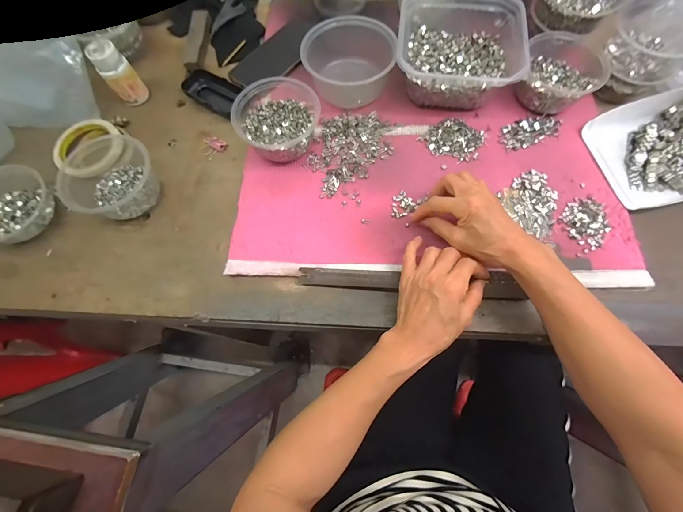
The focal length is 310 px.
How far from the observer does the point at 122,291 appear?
403 mm

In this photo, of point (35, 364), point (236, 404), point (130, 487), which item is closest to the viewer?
point (130, 487)

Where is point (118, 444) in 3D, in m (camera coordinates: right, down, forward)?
(-0.291, 0.246, 0.404)

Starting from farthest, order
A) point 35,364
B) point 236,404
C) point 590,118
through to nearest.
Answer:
point 35,364 → point 236,404 → point 590,118

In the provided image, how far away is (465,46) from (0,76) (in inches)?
26.91

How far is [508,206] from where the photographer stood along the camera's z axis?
1.372 feet

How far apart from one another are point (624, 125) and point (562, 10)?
0.613 ft

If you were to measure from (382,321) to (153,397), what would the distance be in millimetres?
945

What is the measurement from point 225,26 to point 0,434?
2.233ft

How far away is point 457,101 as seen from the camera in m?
0.451

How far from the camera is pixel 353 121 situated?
468 millimetres

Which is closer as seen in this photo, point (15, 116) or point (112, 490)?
point (112, 490)

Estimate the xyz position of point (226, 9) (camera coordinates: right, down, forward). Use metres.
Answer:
(-0.203, -0.436, 0.550)

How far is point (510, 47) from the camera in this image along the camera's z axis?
44.6cm

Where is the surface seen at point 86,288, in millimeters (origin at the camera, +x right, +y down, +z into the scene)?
(-329, 43, 402)

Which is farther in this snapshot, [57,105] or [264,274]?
[57,105]

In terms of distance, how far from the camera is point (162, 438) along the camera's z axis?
459mm

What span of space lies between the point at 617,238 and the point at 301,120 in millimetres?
445

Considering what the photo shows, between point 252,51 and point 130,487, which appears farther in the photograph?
point 252,51

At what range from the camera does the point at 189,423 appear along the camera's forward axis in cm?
51.3

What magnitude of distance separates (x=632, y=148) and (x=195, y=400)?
122.2cm

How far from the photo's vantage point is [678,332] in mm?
362

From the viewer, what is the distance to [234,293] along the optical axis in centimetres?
40.0
